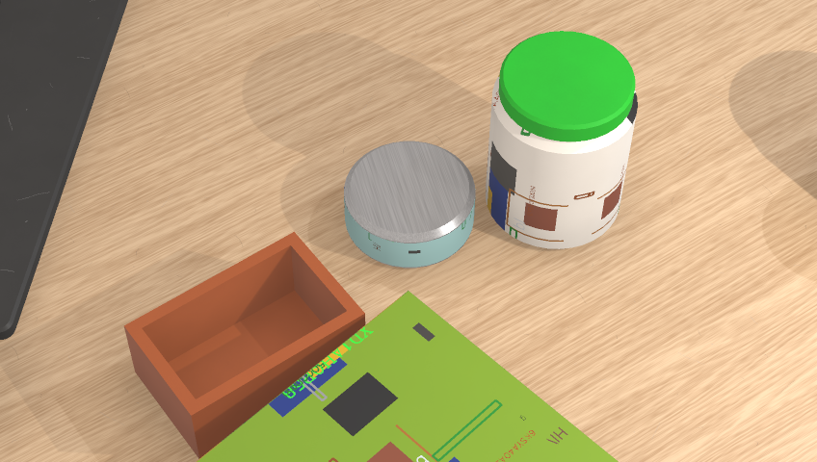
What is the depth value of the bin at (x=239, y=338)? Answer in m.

0.964 m

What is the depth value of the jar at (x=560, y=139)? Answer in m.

0.926 m

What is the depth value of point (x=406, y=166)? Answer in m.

1.009 m

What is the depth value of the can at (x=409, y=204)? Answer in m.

0.989 m

